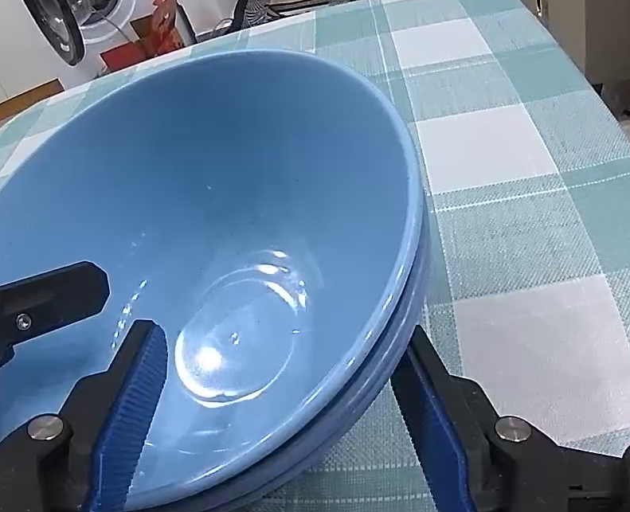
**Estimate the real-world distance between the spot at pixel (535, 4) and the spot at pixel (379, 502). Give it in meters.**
1.120 m

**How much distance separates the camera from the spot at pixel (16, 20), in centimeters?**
154.9 cm

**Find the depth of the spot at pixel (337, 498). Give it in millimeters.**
174 mm

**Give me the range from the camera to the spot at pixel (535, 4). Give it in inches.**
36.7 in

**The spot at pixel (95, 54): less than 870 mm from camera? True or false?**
false

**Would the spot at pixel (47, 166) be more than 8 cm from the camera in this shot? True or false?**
true

